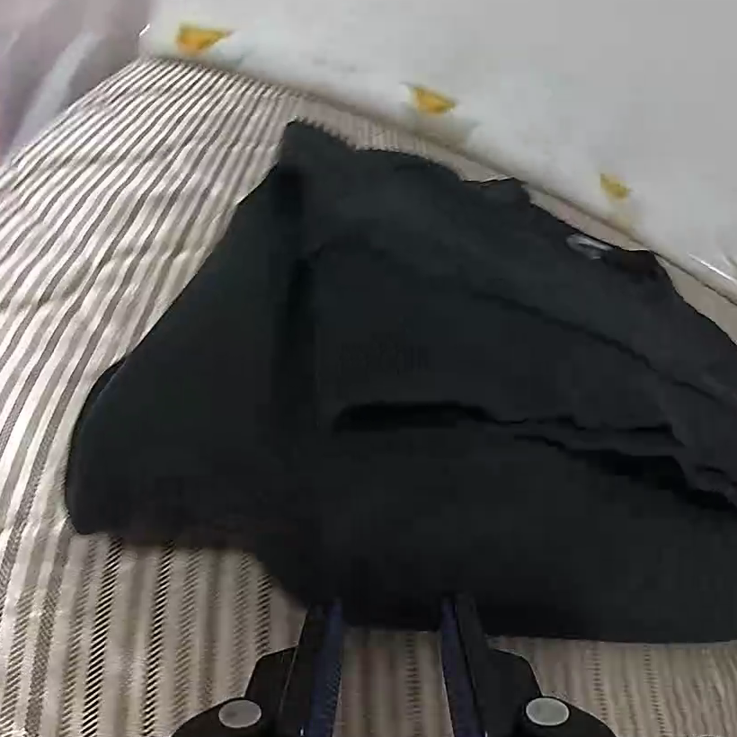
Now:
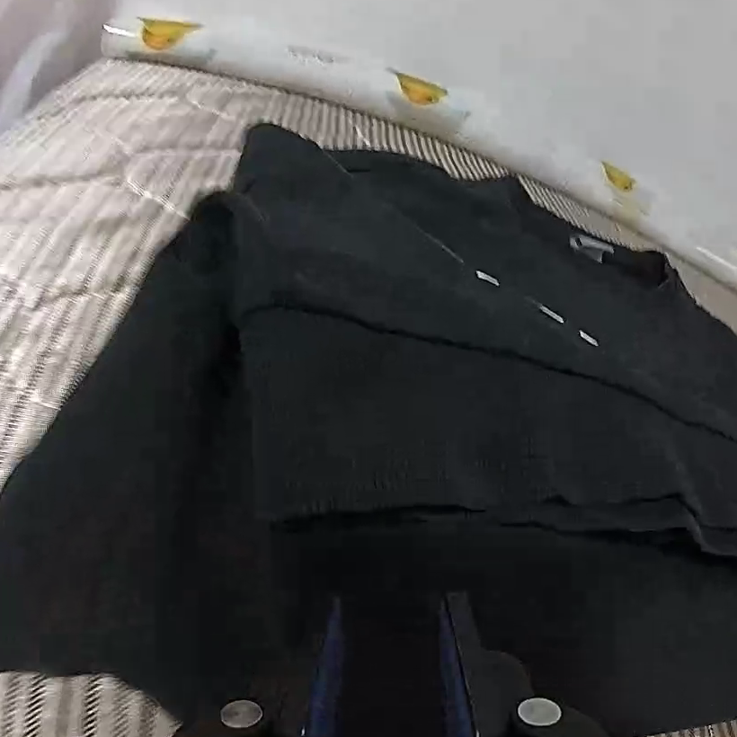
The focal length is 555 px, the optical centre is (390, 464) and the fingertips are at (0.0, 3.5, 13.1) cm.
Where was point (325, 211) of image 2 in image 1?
[367, 189]
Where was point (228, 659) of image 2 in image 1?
[290, 541]
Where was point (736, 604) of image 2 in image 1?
[722, 541]
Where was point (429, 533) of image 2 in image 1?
[458, 440]
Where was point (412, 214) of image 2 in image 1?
[430, 207]
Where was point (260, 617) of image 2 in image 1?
[313, 517]
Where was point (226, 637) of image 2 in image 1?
[285, 528]
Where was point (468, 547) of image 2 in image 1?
[489, 460]
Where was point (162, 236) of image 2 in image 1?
[214, 210]
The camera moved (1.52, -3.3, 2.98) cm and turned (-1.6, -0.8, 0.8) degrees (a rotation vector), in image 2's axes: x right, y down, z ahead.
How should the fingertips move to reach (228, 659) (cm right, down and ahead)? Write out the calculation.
Same point in image 1: (290, 541)
Lens distortion: too large to triangulate
Depth ≈ 13.6 cm
Right of the camera ≈ -4.3 cm
Down from the camera ≈ 5.1 cm
From the fingertips = (right, down, depth) - fingertips = (-4.3, 5.1, 13.6) - (0.0, 3.5, 13.1) = (-4.3, 1.6, 0.5) cm
Is that point where the fingertips would close? maybe
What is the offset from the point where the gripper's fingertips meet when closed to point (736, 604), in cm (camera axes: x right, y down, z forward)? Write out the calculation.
Same point in image 1: (722, 541)
Lens distortion: too large to triangulate
Depth ≈ 21.2 cm
Right of the camera ≈ 15.8 cm
Down from the camera ≈ 6.4 cm
From the fingertips = (right, down, depth) - fingertips = (15.8, 6.4, 21.2) - (0.0, 3.5, 13.1) = (15.8, 2.9, 8.1) cm
Is that point where the fingertips would close? no
